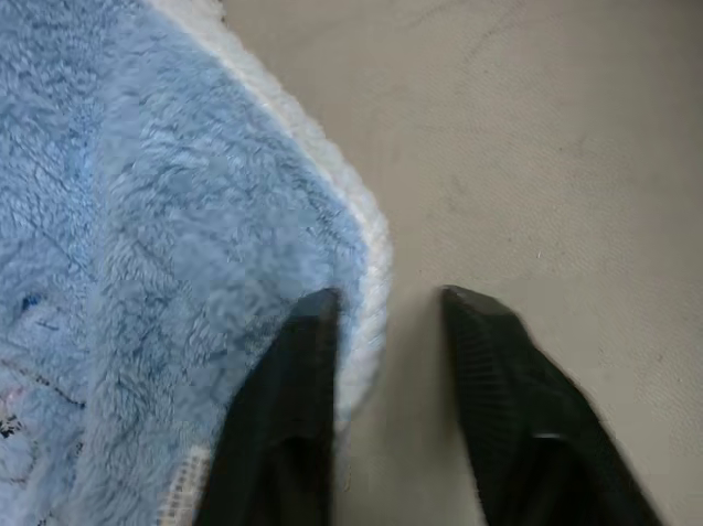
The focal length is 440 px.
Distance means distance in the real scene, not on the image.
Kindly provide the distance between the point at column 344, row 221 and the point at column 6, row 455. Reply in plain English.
It comes to 9.0 centimetres.
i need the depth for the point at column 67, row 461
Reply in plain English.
9.3 centimetres.
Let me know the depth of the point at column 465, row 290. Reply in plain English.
Its depth is about 9.8 centimetres.
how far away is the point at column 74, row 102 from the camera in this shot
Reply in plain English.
10.2 centimetres from the camera.
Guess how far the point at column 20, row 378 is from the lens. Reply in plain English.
9.5 centimetres, roughly.
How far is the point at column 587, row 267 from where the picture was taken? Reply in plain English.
Somewhere near 9.9 centimetres.
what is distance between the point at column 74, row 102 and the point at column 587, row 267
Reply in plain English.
About 12.6 centimetres.
